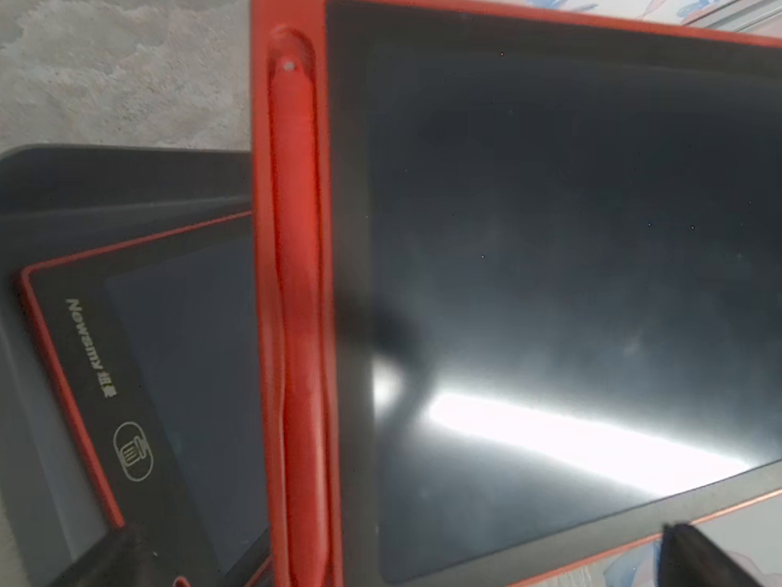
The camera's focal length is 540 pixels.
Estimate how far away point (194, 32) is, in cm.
30.8
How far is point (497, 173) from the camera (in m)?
0.134
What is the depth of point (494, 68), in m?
0.132
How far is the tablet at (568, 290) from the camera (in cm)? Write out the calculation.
Physical span ≈ 13.9 cm
Opposite edges: (568, 14), (568, 568)
Span in the image = 568 − 14 = 554 px
Depth = focal length × physical span ÷ span in the image = 540 × 13.9 ÷ 554 = 13.5 cm
